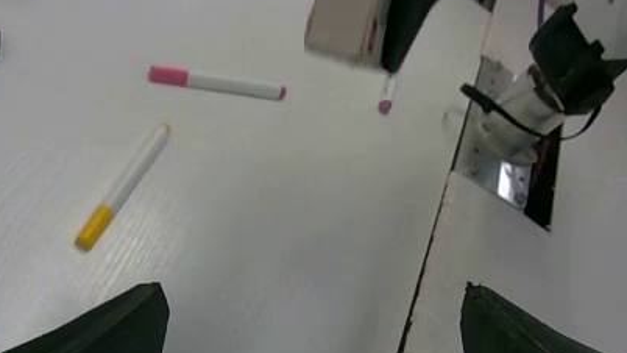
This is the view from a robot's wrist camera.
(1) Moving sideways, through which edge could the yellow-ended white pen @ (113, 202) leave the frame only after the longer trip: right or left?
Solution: right
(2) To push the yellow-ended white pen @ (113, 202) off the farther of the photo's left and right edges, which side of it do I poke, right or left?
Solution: left
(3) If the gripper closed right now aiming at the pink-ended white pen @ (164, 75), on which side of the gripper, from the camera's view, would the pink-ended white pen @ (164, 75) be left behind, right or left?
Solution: left
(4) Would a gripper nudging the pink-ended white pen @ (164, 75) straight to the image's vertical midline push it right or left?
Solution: right
